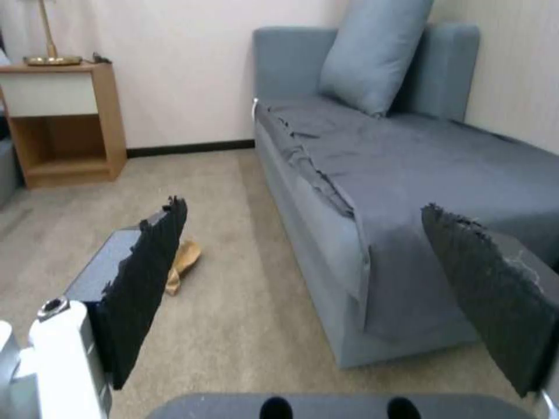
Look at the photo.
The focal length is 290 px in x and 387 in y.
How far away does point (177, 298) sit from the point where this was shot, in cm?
Its depth is about 86.2 centimeters.

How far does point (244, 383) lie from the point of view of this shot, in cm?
I'd estimate 66.0 centimeters.

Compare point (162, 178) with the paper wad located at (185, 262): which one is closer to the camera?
It's the paper wad located at (185, 262).

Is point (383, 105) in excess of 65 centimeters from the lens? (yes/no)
yes

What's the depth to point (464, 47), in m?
Roughly 1.097 meters.

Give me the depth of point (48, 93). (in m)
Around 1.317 meters.

